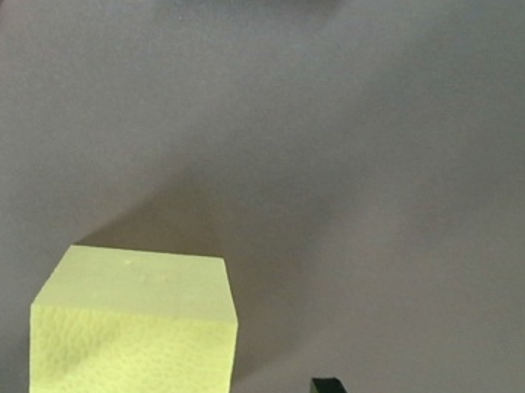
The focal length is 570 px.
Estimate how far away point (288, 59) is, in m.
0.208
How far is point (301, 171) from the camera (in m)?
0.216
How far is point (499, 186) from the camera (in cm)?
21.7
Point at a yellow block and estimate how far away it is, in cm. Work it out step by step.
Location: (133, 327)
Edges: (31, 365), (228, 380)
Span in the image = √((228 - 31)² + (380 - 365)²) = 198 px
Physical span ≈ 5.7 cm
Distance = focal length · physical span / span in the image = 570 · 5.7 / 198 = 16.4 cm
